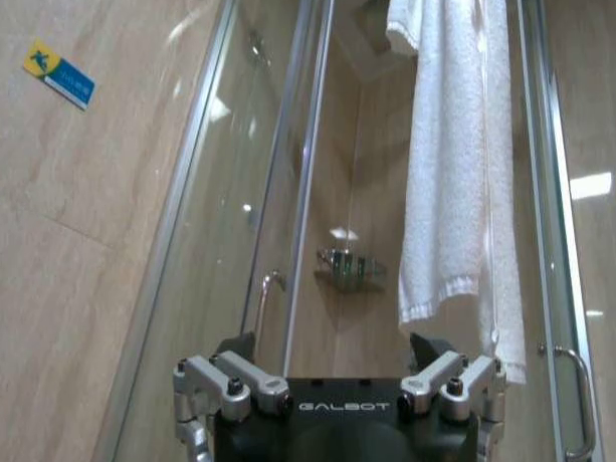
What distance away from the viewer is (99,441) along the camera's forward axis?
729mm

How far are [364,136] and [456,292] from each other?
54.97 inches

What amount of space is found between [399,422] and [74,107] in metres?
0.893

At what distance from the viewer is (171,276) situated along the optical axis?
0.835 metres

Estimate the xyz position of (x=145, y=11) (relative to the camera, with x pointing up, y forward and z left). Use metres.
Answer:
(0.447, 0.906, 0.441)

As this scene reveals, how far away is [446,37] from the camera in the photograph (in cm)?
50.8

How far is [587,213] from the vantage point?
1.023 meters

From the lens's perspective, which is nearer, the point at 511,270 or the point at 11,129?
the point at 511,270

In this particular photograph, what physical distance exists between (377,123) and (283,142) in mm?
1115

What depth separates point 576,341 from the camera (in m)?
0.639

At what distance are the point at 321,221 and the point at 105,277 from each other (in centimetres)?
85.6

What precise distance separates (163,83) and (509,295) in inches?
35.92

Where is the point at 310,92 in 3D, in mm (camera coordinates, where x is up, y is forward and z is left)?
(227, 724, -6)

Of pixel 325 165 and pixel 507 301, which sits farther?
pixel 325 165

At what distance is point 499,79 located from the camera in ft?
1.740

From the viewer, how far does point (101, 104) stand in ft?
2.636

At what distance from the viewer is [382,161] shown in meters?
1.594

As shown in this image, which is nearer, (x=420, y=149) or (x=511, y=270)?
(x=511, y=270)

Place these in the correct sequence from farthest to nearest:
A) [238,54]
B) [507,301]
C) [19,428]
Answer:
[238,54], [19,428], [507,301]

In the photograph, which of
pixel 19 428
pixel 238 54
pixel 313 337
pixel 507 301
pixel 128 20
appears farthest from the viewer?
pixel 313 337

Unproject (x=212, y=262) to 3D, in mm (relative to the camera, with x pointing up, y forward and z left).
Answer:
(-60, 840, 240)

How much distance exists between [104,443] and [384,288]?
3.450 feet

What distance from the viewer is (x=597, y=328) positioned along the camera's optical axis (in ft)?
3.022
